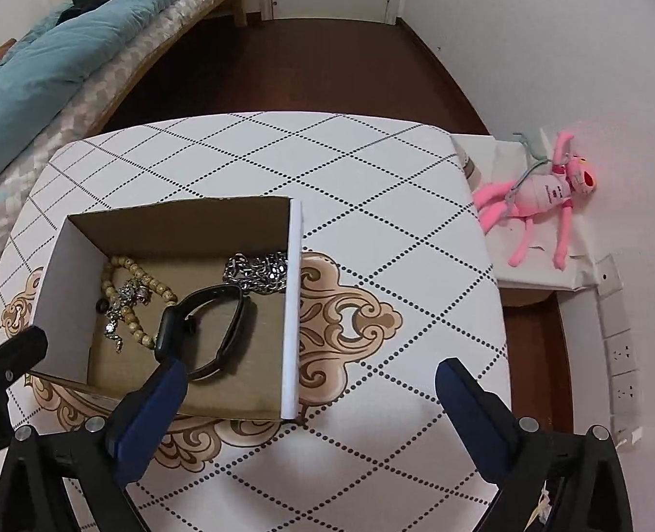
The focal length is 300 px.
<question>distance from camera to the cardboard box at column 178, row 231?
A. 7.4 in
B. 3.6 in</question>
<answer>A</answer>
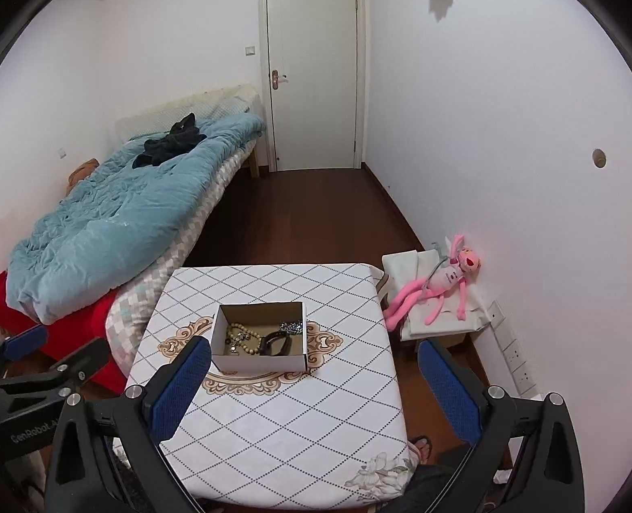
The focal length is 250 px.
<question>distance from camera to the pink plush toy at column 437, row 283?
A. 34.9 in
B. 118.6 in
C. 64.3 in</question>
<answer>A</answer>
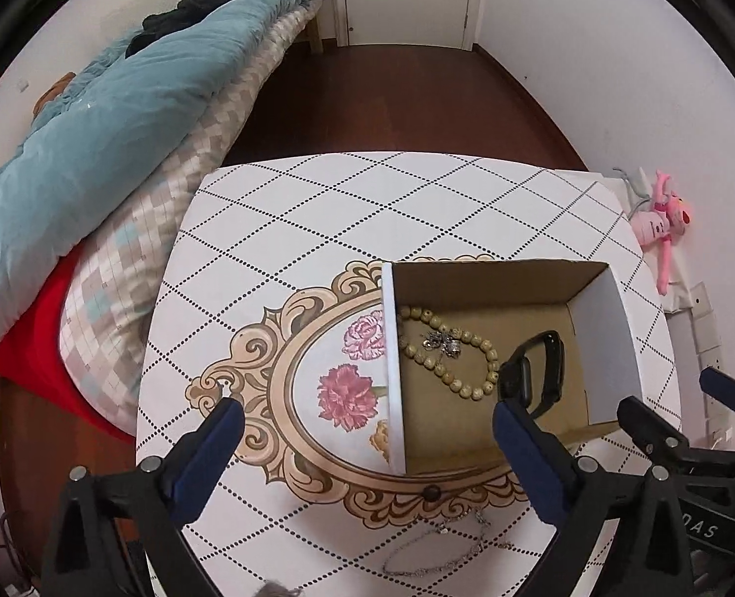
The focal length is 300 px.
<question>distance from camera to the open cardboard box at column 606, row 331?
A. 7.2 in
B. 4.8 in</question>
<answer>A</answer>
